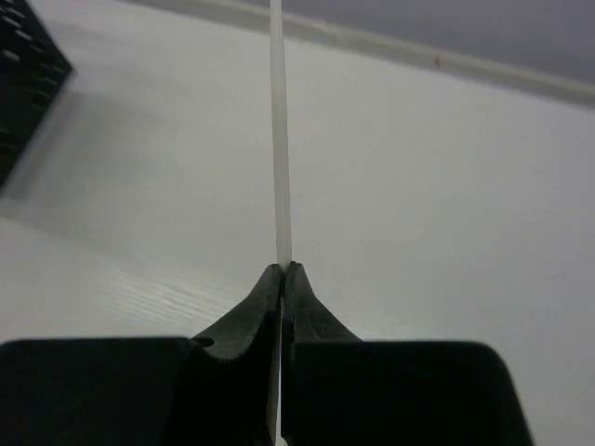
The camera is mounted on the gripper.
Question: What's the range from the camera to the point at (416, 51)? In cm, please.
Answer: 42.1 centimeters

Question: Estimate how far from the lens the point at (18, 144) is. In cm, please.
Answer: 32.1 centimeters

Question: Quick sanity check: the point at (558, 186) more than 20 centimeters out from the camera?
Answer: yep

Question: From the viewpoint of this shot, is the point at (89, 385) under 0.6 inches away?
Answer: nope

